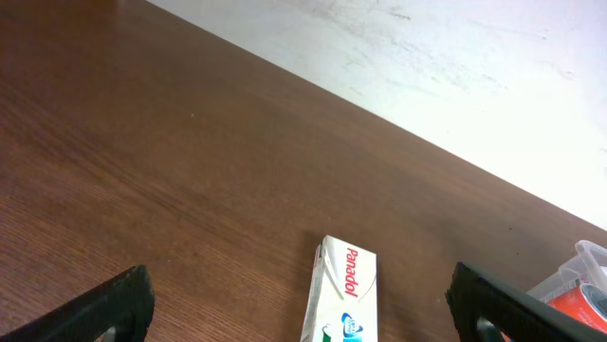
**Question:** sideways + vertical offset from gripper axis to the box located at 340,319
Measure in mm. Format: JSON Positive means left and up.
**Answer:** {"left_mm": -26, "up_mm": -122}

